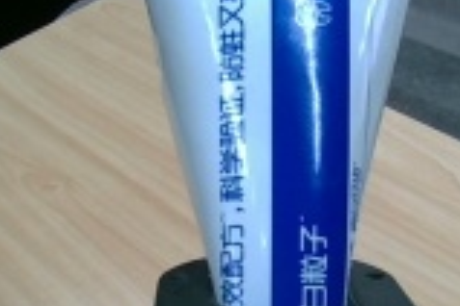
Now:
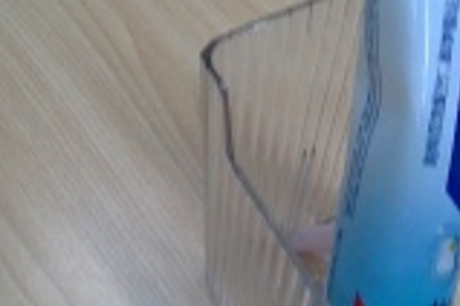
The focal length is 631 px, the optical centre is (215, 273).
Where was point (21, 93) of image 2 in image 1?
out of view
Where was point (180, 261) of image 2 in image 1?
out of view
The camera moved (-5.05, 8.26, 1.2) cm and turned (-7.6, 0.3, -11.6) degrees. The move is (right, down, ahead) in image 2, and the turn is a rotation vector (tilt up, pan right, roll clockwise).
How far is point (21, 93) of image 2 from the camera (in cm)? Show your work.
Match in image 1: out of view, so can't triangulate
Depth ≈ 29.3 cm
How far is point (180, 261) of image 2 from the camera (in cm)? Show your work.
Match in image 1: out of view, so can't triangulate
Depth ≈ 25.0 cm
